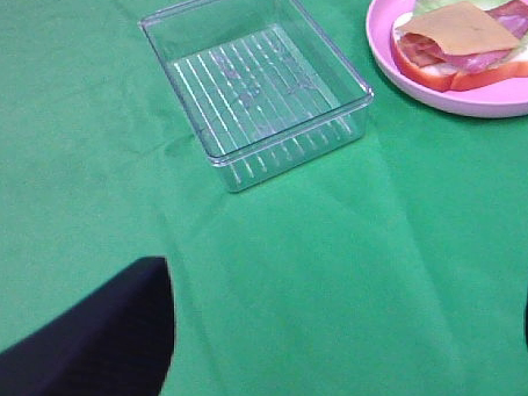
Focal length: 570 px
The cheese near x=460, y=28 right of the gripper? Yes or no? Yes.
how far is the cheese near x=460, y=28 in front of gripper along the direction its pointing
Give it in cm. 40.7 cm.
